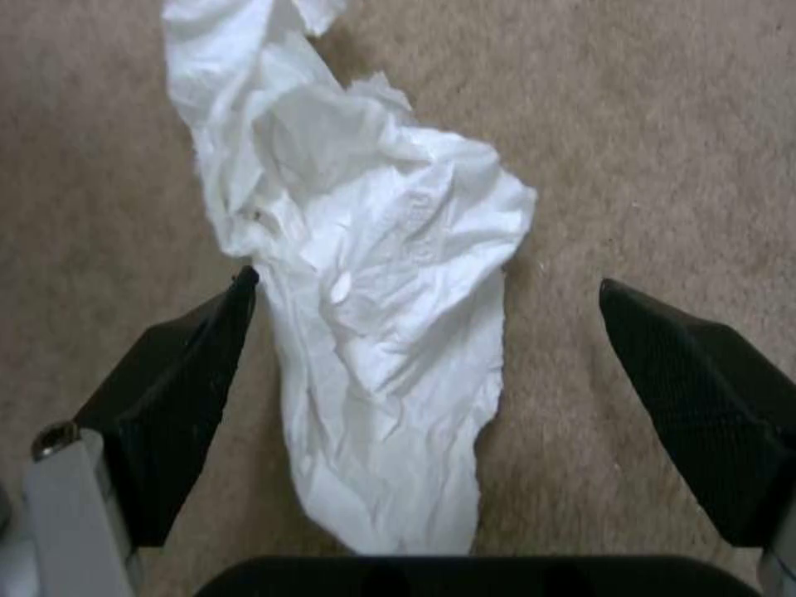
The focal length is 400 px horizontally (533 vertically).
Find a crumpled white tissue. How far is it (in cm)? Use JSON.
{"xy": [372, 316], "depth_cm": 11.6}
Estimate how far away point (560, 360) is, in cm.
13.6
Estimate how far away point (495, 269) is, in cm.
12.4
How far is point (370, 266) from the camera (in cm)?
11.6
